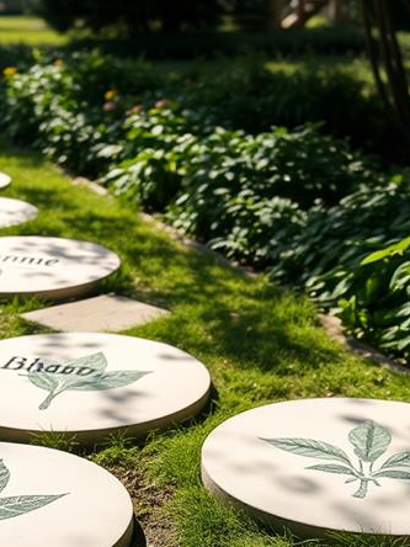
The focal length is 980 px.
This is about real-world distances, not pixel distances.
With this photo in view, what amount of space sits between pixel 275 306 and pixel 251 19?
17.5 m

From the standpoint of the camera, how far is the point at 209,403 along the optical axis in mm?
3642

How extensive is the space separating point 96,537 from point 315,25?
2002 centimetres

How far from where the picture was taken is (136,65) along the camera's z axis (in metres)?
9.83

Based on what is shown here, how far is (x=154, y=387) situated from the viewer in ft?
11.9

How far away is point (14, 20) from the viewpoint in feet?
115

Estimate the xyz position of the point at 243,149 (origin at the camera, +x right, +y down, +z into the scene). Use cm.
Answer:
(24, -79, 632)

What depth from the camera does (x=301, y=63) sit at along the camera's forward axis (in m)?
14.4

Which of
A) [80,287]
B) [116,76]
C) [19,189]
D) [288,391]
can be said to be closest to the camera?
[288,391]

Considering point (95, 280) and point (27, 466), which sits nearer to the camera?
point (27, 466)

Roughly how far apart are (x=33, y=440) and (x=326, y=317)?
182 cm

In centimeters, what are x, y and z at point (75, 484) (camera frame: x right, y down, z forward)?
(-38, 62, 287)

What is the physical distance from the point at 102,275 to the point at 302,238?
3.51ft

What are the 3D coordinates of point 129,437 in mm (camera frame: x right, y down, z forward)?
(-256, 559, 3321)

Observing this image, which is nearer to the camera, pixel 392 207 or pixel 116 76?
pixel 392 207

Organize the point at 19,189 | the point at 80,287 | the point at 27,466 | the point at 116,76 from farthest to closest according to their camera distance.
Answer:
the point at 116,76 → the point at 19,189 → the point at 80,287 → the point at 27,466

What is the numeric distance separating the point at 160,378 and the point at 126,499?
3.07 ft

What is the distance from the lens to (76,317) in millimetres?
4485

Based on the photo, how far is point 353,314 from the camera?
4.36 metres

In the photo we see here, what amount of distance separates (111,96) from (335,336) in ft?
14.7

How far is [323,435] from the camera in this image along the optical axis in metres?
3.25

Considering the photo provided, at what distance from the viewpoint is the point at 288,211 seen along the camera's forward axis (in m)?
5.59

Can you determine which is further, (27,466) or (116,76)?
(116,76)
